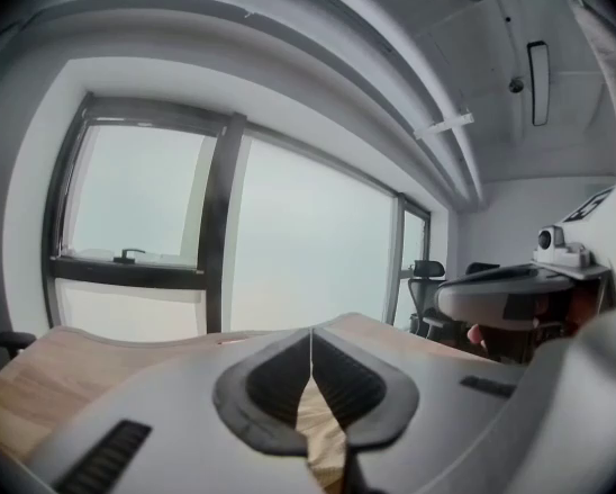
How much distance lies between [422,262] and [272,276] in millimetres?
1409

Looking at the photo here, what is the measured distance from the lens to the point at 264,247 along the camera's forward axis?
0.99m

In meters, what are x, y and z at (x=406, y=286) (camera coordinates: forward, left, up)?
(1.865, -1.200, -0.481)

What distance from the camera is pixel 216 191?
73.8 centimetres

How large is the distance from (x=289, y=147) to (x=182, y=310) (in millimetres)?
1140

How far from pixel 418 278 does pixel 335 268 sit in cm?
82.9

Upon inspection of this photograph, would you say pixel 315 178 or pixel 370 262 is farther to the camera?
pixel 370 262

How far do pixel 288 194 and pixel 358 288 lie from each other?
3.277ft

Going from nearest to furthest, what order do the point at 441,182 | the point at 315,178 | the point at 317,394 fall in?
the point at 317,394 < the point at 315,178 < the point at 441,182

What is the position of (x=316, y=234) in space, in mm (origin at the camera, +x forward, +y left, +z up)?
(1187, -59, 88)

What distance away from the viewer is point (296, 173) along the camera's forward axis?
1079mm

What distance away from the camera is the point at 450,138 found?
3.543ft

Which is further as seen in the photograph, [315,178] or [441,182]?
[441,182]

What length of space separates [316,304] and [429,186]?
1691 mm

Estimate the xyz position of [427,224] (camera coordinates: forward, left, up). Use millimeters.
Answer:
(2145, -1737, 329)

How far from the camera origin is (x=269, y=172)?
98.1 centimetres

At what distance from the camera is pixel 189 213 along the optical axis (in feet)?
2.47

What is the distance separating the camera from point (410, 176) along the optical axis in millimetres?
1266

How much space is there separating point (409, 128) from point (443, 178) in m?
1.05

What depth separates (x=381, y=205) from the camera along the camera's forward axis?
159.4 cm

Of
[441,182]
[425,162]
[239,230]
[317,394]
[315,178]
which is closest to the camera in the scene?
[317,394]

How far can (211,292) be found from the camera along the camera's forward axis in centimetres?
74.3

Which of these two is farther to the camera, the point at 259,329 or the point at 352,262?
the point at 352,262
